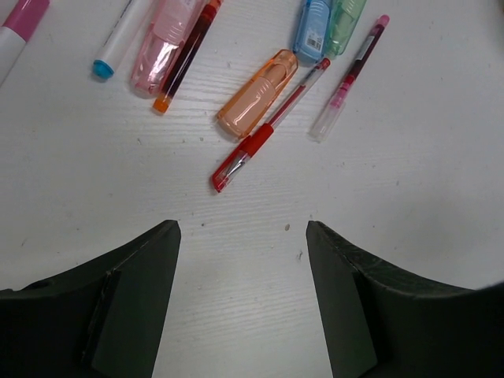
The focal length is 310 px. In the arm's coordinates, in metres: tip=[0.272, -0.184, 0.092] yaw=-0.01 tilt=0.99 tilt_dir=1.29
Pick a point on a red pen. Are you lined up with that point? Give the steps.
Red pen: at (250, 145)
Where the gripper would land if lowered vertically: (202, 220)
Gap right in the picture ≈ 0.034 m
Gap up in the picture ≈ 0.055 m
Picture right, in the arm's axes = (cos(yaw), sin(yaw)) = (cos(-0.01), sin(-0.01)) = (1.000, -0.010)
Picture up, in the arm's axes = (-sin(yaw), cos(yaw)) = (0.010, 1.000)
Move = gap right × picture right + gap up × picture up = 0.034 × (1.000, -0.010) + 0.055 × (0.010, 1.000) = (0.035, 0.055) m
Target = tip + move = (0.272, -0.184) + (0.035, 0.055) = (0.307, -0.129) m
Length of the move = √(0.035² + 0.055²) = 0.065 m
Lined up (within 0.02 m)? 0.065 ≥ 0.02, so no
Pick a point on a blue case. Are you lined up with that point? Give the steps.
Blue case: at (312, 31)
Where the gripper would land if lowered vertically: (202, 220)
Gap right in the picture ≈ 0.084 m
Gap up in the picture ≈ 0.151 m
Picture right, in the arm's axes = (cos(yaw), sin(yaw)) = (cos(-0.01), sin(-0.01)) = (1.000, -0.010)
Picture up, in the arm's axes = (-sin(yaw), cos(yaw)) = (0.010, 1.000)
Move = gap right × picture right + gap up × picture up = 0.084 × (1.000, -0.010) + 0.151 × (0.010, 1.000) = (0.086, 0.150) m
Target = tip + move = (0.272, -0.184) + (0.086, 0.150) = (0.358, -0.034) m
Length of the move = √(0.086² + 0.150²) = 0.173 m
Lined up (within 0.02 m)? 0.173 ≥ 0.02, so no
